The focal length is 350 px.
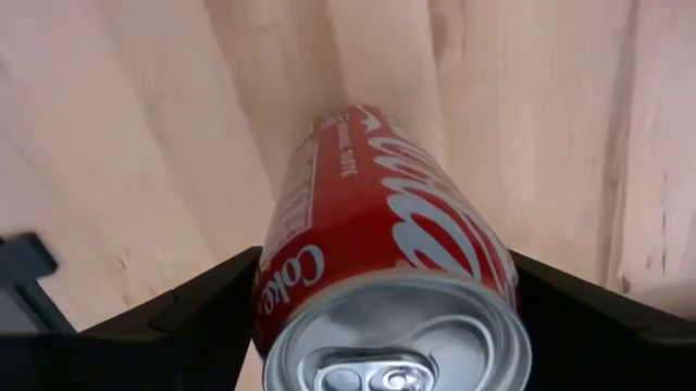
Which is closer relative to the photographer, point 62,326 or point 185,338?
point 185,338

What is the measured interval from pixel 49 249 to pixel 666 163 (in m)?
0.335

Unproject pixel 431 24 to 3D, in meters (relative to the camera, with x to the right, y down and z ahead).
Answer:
(0.037, -0.075, 0.153)

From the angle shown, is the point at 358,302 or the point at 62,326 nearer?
the point at 358,302

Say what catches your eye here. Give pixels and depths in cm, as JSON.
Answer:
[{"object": "red can", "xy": [387, 293], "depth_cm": 6.7}]

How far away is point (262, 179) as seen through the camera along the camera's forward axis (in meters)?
0.180

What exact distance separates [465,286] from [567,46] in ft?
0.486

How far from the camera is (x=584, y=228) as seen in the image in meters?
0.202

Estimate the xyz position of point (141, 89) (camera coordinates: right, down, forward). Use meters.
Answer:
(-0.092, -0.049, 0.159)

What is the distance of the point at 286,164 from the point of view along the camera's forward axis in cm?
17.7

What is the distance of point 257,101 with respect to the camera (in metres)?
0.164

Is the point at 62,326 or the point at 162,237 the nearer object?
the point at 162,237

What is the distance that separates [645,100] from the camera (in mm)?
172

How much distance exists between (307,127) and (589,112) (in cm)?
13.9

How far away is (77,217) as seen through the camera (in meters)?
0.184

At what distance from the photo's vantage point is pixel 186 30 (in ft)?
0.491

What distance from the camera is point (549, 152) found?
0.181 metres

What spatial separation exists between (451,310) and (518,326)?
0.014 metres
